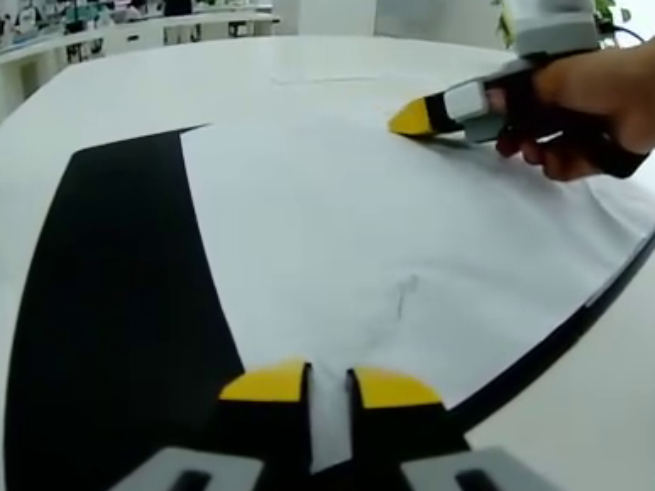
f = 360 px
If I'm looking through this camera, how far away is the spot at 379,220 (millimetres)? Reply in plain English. Around 199 mm.
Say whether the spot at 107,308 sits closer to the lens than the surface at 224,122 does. Yes
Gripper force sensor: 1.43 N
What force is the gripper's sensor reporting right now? The gripper's force sensor is reporting 1.43 N.
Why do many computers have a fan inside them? The fan moves air over hot parts such as the processor to keep them from overheating.
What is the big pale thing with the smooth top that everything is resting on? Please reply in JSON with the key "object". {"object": "table"}
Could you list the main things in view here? White table, white and black sheets of material, yellow-tipped grippers, a hand, a plant
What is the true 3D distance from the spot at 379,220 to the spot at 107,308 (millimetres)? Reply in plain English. Just about 151 mm.
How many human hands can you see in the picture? There is one human hand in view.
